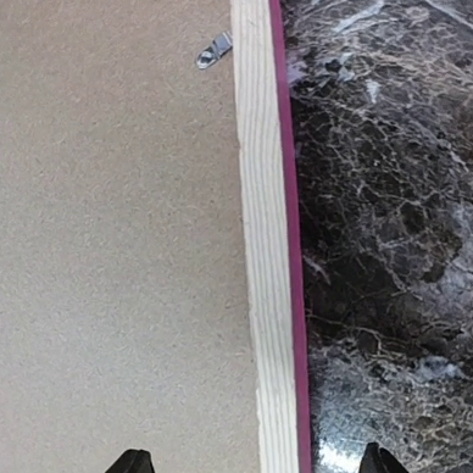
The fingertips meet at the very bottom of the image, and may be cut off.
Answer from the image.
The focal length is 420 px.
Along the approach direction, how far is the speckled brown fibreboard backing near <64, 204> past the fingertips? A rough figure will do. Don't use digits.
Ten centimetres

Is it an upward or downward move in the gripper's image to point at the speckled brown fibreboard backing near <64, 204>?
Up

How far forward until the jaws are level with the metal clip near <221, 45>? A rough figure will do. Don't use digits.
Ten centimetres

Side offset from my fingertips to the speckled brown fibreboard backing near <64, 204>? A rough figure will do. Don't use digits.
Left by nine centimetres

